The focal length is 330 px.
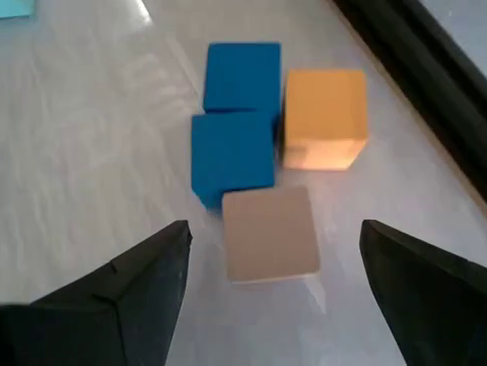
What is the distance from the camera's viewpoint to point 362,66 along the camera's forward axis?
0.156 metres

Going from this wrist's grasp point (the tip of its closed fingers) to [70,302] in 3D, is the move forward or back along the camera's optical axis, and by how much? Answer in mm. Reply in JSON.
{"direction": "back", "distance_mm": 53}

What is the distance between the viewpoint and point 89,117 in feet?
0.513

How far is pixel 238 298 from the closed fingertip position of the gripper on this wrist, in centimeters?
3.5

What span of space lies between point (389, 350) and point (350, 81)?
99 mm

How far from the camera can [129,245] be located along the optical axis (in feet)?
0.452

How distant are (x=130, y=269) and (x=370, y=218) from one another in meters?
0.100

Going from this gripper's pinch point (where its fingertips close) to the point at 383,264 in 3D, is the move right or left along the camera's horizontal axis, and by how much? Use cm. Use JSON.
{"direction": "right", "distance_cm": 3.0}

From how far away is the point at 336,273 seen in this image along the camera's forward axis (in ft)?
0.426

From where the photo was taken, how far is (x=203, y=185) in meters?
0.114

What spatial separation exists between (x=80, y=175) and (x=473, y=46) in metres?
0.190

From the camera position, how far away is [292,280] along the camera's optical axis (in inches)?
5.12

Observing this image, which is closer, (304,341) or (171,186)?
(304,341)

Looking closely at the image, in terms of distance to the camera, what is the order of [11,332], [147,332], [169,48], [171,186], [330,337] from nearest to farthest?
[11,332]
[147,332]
[330,337]
[171,186]
[169,48]

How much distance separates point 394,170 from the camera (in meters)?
0.141

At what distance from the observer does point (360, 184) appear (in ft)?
0.458

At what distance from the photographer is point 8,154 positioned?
0.153m

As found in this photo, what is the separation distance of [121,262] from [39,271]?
0.291 feet

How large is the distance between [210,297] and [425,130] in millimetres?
116

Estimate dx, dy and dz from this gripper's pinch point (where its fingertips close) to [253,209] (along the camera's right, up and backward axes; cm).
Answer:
(-0.6, 1.0, -0.3)

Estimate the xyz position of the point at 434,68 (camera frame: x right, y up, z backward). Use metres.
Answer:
(0.084, 0.050, -0.146)

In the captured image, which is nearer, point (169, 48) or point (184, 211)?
point (184, 211)

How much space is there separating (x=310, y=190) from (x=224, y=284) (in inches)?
2.07

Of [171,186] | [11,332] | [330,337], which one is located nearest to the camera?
[11,332]

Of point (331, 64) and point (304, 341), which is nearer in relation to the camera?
point (304, 341)

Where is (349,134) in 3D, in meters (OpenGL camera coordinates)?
(0.036, 0.017, -0.114)

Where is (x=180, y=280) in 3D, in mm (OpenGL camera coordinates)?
(-19, -30, -100)
